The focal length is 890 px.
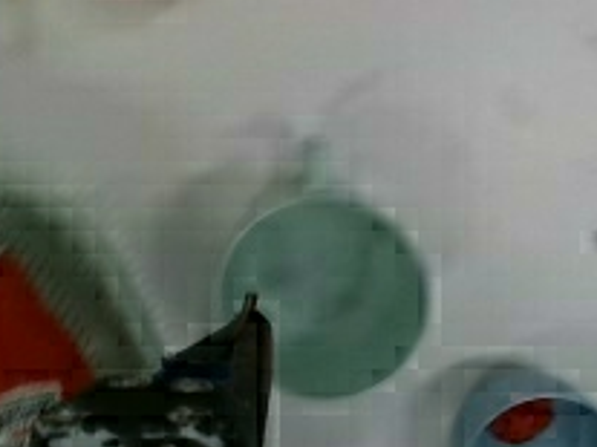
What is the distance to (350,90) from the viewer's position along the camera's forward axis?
1.755ft

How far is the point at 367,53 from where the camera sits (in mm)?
535

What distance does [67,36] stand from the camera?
534 mm

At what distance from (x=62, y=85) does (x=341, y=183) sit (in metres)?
0.18

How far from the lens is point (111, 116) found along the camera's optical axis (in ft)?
1.76

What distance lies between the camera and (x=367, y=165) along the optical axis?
535 millimetres

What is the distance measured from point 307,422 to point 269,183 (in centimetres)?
14.6

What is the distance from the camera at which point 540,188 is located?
540mm

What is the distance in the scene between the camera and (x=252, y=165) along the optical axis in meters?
0.54

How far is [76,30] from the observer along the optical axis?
0.53m

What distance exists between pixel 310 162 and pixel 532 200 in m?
0.14

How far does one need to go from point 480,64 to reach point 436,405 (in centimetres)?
20.7

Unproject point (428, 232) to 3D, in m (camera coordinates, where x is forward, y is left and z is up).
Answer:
(0.538, -0.079, -0.005)

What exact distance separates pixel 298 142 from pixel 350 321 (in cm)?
11.1

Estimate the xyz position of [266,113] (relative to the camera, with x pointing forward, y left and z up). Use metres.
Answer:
(0.535, 0.019, 0.066)

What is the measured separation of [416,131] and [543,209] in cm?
9.0

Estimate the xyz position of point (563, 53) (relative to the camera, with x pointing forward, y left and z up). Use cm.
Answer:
(54.2, -16.3, 10.5)

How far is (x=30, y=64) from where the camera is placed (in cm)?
53.5
